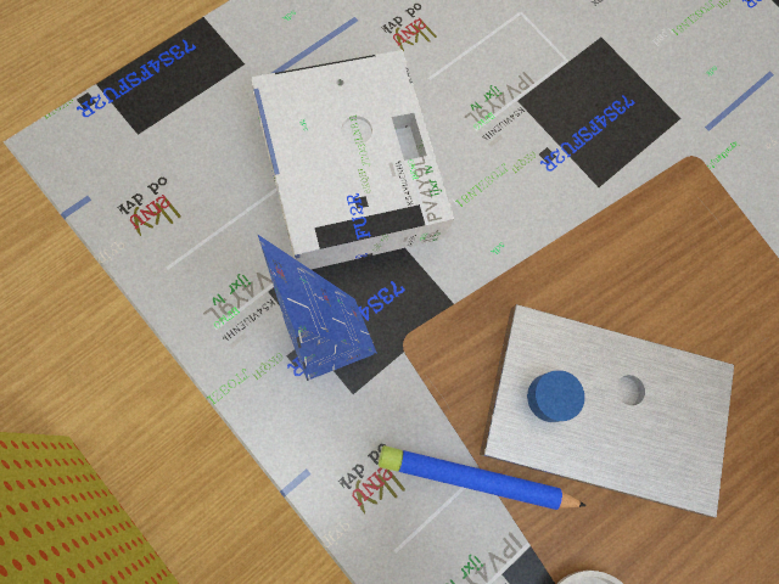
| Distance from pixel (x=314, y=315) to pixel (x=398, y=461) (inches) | 6.3 |
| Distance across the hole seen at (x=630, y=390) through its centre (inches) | 0.8 |
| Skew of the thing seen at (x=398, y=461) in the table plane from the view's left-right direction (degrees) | 13 |
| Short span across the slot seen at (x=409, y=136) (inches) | 0.7 |
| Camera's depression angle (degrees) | 75 |
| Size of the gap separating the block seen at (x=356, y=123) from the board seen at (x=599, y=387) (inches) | 2.8 |
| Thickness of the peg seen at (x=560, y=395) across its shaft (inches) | 1.3 |
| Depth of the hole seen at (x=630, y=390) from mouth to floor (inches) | 0.4 |
